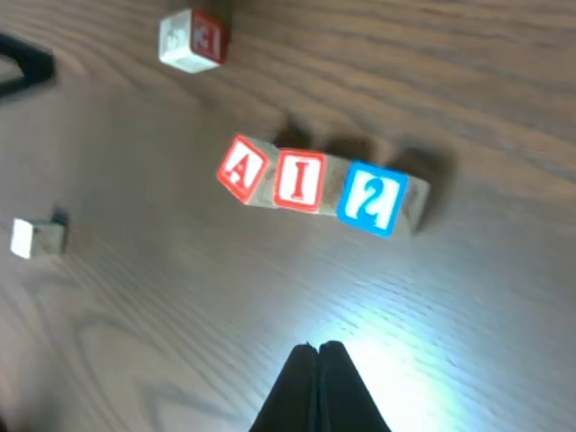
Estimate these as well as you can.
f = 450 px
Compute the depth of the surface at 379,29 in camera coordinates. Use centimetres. 24.0cm
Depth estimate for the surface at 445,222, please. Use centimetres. 21.3cm
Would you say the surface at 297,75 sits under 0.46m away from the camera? yep
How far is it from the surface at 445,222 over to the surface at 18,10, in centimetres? 52.6cm
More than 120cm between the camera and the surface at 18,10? nope
